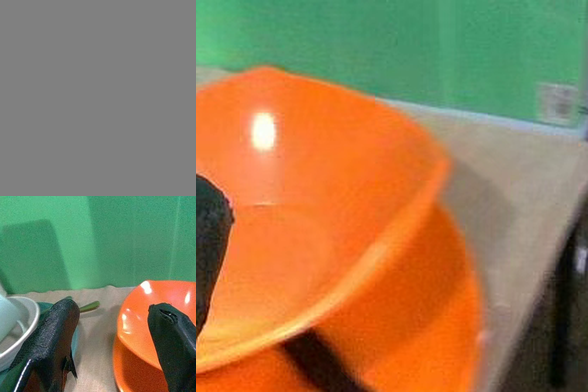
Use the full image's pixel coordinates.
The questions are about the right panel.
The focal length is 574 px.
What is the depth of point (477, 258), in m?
0.28
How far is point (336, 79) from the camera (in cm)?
42.9
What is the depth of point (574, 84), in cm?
33.5
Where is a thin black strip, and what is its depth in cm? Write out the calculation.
Location: (333, 378)
Endpoints: (317, 391), (346, 364)
Size in pixels = sqrt((346 - 317)^2 + (391 - 364)^2) = 40 px
Physical size ≈ 1.5 cm
Distance from the camera = focal length * physical size / size in pixels = 574 * 1.5 / 40 = 21.5 cm
